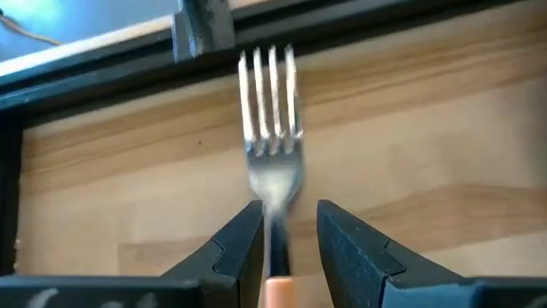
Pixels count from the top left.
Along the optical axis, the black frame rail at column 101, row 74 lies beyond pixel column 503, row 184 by 22 mm.
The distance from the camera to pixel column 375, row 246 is 71 mm.
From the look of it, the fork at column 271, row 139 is 132 mm from the camera.
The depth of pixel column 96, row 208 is 138 mm.
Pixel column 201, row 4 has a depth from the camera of 130 mm.
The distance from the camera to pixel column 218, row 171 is 135 mm.
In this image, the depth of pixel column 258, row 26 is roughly 137 mm.
